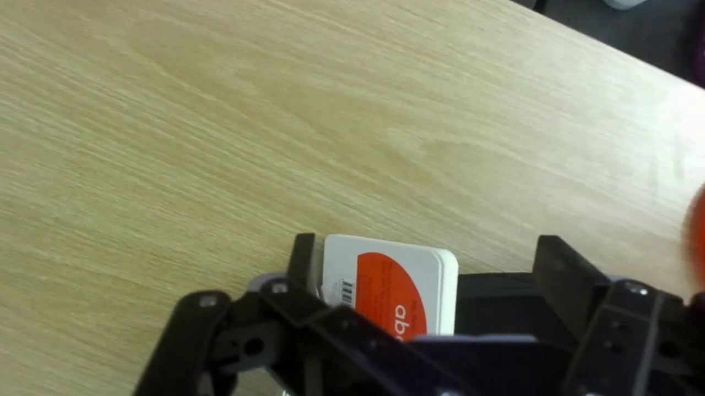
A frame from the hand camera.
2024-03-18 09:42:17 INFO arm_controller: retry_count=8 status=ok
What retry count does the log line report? The log line reports a retry count of 8.
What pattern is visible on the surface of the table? Wood grain
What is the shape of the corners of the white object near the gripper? Rounded
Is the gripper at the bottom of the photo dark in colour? Yes, it is.
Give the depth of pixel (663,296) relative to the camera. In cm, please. 11.5
